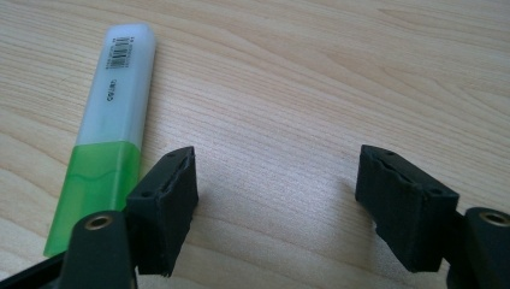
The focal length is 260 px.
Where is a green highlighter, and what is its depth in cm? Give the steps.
Pixel: (101, 176)
Edge pixels: (78, 135), (139, 152)
Size in the image = √((139 − 78)² + (152 − 135)²) = 63 px
True size ≈ 2.5 cm
Depth = focal length × true size ÷ size in the image = 260 × 2.5 ÷ 63 = 10.3 cm
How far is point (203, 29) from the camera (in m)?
0.16
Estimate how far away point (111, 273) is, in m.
0.05
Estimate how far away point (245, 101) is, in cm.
13.3
